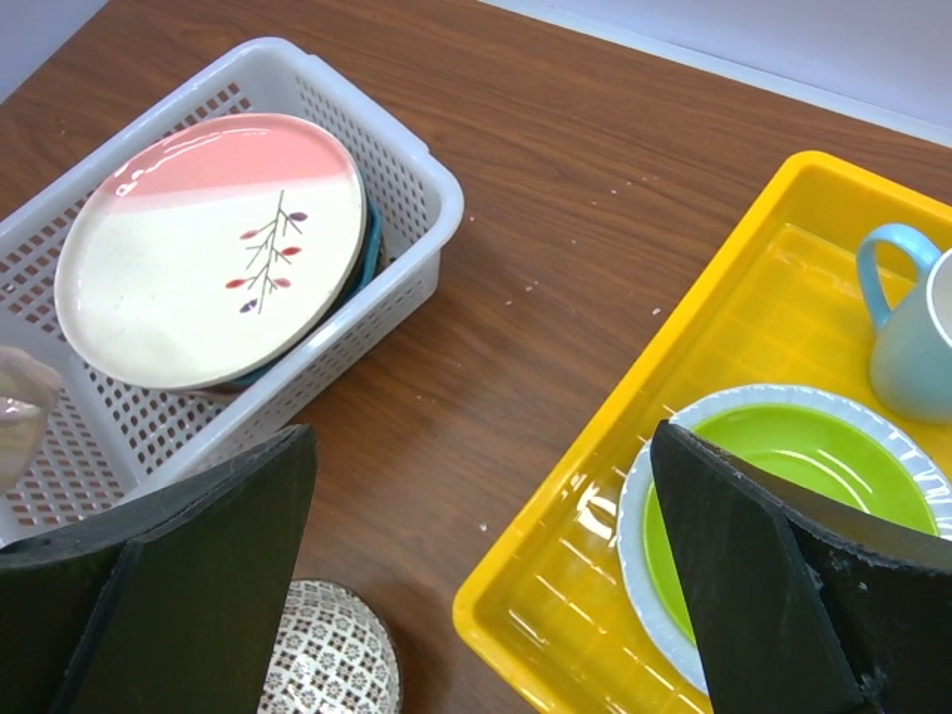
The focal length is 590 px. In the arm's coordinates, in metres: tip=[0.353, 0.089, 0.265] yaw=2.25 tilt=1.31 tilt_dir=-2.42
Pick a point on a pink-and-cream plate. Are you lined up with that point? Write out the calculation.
Pink-and-cream plate: at (213, 249)
Going straight down, the gripper lands at: (552, 552)
Offset right in the image: about -0.201 m
Offset up in the image: about 0.179 m
Image right, in the arm's axes = (cos(yaw), sin(yaw)) = (cos(2.25), sin(2.25)) = (-0.628, 0.778)
Image up, in the arm's axes = (-sin(yaw), cos(yaw)) = (-0.778, -0.628)
Move = offset right * image right + offset up * image up = -0.201 * (-0.628, 0.778) + 0.179 * (-0.778, -0.628) = (-0.013, -0.269) m
Goal = tip + move = (0.353, 0.089) + (-0.013, -0.269) = (0.340, -0.180) m
Length of the move = sqrt((-0.013)^2 + (-0.269)^2) = 0.269 m
Lined up (within 0.02 m)? 0.269 >= 0.02, so no
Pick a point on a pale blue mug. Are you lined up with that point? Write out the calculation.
Pale blue mug: at (911, 365)
Going straight down, the gripper lands at: (552, 552)
Offset right in the image: about 0.204 m
Offset up in the image: about 0.085 m
Image right, in the arm's axes = (cos(yaw), sin(yaw)) = (cos(2.25), sin(2.25)) = (-0.628, 0.778)
Image up, in the arm's axes = (-sin(yaw), cos(yaw)) = (-0.778, -0.628)
Move = offset right * image right + offset up * image up = 0.204 * (-0.628, 0.778) + 0.085 * (-0.778, -0.628) = (-0.194, 0.105) m
Goal = tip + move = (0.353, 0.089) + (-0.194, 0.105) = (0.159, 0.194) m
Length of the move = sqrt((-0.194)^2 + 0.105^2) = 0.221 m
Lined up (within 0.02 m)? 0.221 >= 0.02, so no
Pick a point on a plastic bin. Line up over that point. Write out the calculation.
Plastic bin: at (121, 439)
Going straight down, the gripper lands at: (552, 552)
Offset right in the image: about -0.332 m
Offset up in the image: about 0.091 m
Image right, in the arm's axes = (cos(yaw), sin(yaw)) = (cos(2.25), sin(2.25)) = (-0.628, 0.778)
Image up, in the arm's axes = (-sin(yaw), cos(yaw)) = (-0.778, -0.628)
Move = offset right * image right + offset up * image up = -0.332 * (-0.628, 0.778) + 0.091 * (-0.778, -0.628) = (0.138, -0.315) m
Goal = tip + move = (0.353, 0.089) + (0.138, -0.315) = (0.491, -0.226) m
Length of the move = sqrt(0.138^2 + (-0.315)^2) = 0.344 m
Lined up to begin with (within 0.02 m)? 0.344 >= 0.02, so no
